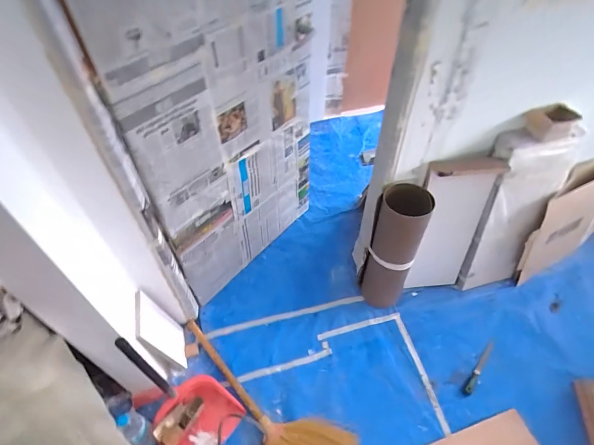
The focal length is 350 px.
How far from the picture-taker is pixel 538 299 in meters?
1.66

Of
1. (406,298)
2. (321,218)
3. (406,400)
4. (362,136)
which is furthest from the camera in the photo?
(362,136)

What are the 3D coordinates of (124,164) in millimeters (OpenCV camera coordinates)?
(-448, -151, 921)

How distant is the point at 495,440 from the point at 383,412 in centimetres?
37.7

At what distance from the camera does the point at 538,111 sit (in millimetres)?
1246

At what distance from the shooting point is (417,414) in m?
1.34

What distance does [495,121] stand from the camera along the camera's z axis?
1.37 meters

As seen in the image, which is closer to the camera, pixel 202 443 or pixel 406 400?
pixel 202 443

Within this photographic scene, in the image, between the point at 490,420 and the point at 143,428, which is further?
the point at 490,420

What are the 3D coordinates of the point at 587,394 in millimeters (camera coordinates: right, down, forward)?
(1091, 645, 1321)

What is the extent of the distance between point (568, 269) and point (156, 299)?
6.412 feet

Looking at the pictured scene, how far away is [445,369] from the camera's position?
4.777 feet

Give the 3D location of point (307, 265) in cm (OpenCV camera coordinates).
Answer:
(5.4, 21.9, 181.0)

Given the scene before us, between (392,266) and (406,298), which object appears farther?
(406,298)

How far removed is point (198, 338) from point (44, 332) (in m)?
0.67

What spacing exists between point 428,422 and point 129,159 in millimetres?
1373

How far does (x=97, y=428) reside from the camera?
102.2cm

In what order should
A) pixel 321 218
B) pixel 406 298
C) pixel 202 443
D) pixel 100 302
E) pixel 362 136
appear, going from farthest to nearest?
pixel 362 136 > pixel 321 218 > pixel 406 298 > pixel 202 443 > pixel 100 302

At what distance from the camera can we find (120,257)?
111.9 cm

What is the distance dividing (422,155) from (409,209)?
207 mm

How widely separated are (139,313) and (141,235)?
0.36 m

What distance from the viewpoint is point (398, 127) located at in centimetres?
111.4

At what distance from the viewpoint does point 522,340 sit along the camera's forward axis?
1499 millimetres
